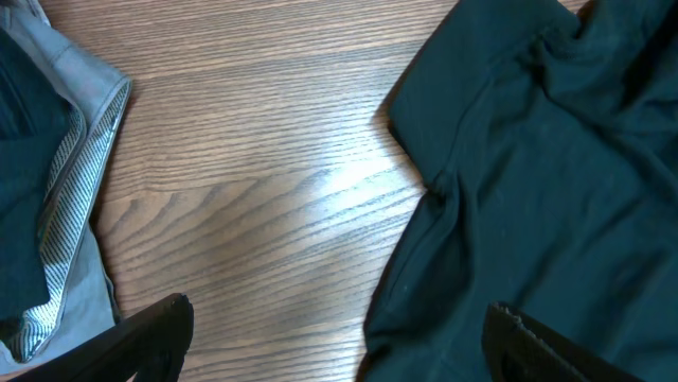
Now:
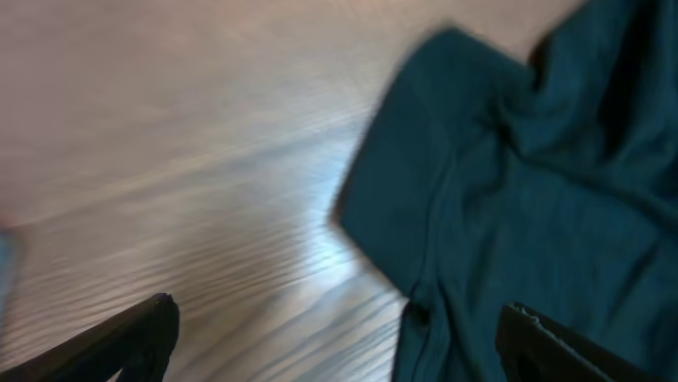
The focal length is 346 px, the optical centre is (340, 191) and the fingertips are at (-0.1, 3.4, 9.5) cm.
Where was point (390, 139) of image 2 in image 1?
[441, 60]
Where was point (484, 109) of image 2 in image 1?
[526, 50]
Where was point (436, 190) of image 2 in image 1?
[471, 109]
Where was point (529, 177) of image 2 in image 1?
[550, 115]
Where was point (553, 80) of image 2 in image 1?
[595, 32]
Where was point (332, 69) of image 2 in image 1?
out of view
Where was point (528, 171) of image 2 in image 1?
[551, 110]
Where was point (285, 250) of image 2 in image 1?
[335, 138]
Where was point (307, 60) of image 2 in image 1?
out of view
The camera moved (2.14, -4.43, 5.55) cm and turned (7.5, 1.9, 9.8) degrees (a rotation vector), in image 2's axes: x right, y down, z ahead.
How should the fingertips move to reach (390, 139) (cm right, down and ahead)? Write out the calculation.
In image 1: (441, 60)
Lens distortion: small
Without the rotation = (441, 60) rotated by (-7.5, -1.9, -9.8) degrees = (406, 97)
Disparity in y = 97 - 139 = -42 px
Pixels from centre = 97 - 191 = -94 px
Depth = (focal length * move down - pixels from centre * move ahead) / disparity = (346 * (-4.43) - (-94) * 5.55) / (-42) = (-1532.78 - (-521.7)) / (-42) = -1011.08 / (-42) = 24.1 cm
Right of the camera = (x - centre x) * depth / focal length = (390 - 340) * 24.1 / 346 = 3.5 cm
Down from the camera = (y - centre y) * depth / focal length = (139 - 191) * 24.1 / 346 = -3.6 cm
From the fingertips = (right, down, depth) - fingertips = (3.5, -3.6, 24.1) - (-0.1, 3.4, 9.5) = (3.6, -7.0, 14.6) cm
Between the fingers? no
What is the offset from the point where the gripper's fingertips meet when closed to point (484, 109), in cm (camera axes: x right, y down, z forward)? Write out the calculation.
In image 1: (526, 50)
Lens distortion: small, but the shift is too small to rely on once the turn is undone
Depth by eye ~ 25.7 cm
Right of the camera = (x - centre x) * depth / focal length = (484 - 340) * 25.7 / 346 = 10.7 cm
Down from the camera = (y - centre y) * depth / focal length = (109 - 191) * 25.7 / 346 = -6.1 cm
From the fingertips = (right, down, depth) - fingertips = (10.7, -6.1, 25.7) - (-0.1, 3.4, 9.5) = (10.8, -9.5, 16.2) cm
Between the fingers? no
